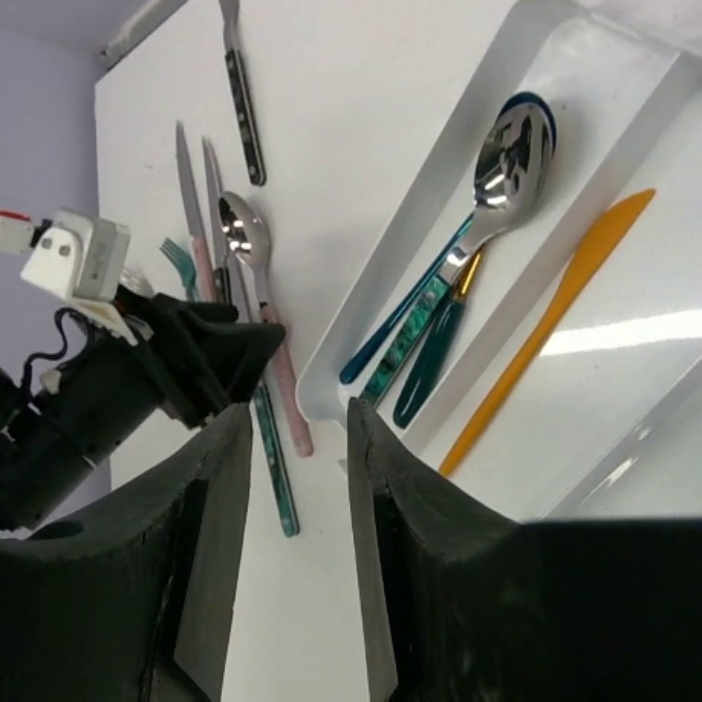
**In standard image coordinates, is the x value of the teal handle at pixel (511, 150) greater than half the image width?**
yes

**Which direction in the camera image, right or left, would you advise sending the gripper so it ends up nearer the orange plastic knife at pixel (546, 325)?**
right

